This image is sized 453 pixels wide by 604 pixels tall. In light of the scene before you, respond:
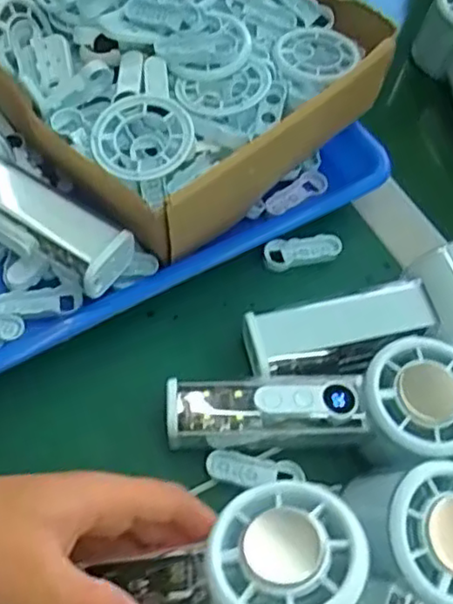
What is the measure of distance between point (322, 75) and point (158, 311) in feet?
0.591

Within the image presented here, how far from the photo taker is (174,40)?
1.256 ft

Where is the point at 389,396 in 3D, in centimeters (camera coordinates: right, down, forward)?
(7.8, 4.4, 32.1)

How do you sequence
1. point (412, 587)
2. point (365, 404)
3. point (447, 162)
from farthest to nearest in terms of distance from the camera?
point (447, 162) > point (365, 404) > point (412, 587)

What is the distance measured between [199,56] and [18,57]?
0.113 metres

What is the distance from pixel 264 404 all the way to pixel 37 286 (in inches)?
6.03

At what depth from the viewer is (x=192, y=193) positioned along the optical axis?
33.6cm

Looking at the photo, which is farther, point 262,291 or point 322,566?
point 262,291

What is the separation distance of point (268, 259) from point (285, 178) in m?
0.060

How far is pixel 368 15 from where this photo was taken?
0.415 metres

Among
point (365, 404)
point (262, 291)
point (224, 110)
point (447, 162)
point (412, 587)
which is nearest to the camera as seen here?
point (412, 587)

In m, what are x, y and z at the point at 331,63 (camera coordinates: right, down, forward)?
(0.067, -0.153, 0.407)

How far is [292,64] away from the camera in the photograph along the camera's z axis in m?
0.405

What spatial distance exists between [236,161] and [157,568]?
201 millimetres

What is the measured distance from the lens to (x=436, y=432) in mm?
313

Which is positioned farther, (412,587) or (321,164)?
(321,164)

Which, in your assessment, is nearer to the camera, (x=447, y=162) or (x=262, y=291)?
(x=262, y=291)

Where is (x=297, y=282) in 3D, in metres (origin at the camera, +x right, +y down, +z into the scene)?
(0.046, -0.013, 0.426)

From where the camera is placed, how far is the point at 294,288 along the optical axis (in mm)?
424

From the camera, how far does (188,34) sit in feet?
1.259

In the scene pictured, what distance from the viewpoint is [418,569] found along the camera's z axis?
28.2cm

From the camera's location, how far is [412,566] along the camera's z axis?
28.2 cm

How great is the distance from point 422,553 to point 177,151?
0.742ft
